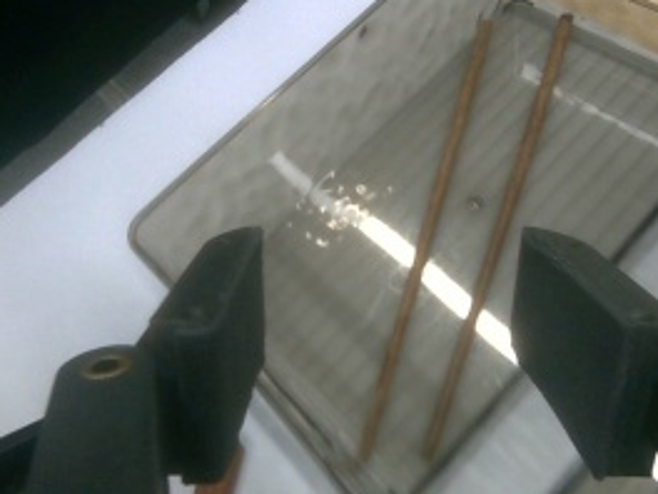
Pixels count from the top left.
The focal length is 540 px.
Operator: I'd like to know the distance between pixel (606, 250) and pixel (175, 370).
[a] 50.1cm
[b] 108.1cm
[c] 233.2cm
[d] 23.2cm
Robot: d
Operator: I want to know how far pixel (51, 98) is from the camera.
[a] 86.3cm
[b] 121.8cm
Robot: b
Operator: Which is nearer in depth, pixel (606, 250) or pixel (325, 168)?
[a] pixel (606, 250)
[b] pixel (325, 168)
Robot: a
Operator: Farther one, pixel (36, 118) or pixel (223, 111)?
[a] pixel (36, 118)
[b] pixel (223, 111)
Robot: a
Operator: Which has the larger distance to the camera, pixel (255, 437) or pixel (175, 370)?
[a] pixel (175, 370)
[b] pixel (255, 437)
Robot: b
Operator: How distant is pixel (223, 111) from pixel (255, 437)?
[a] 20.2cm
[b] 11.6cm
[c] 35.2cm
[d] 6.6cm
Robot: a
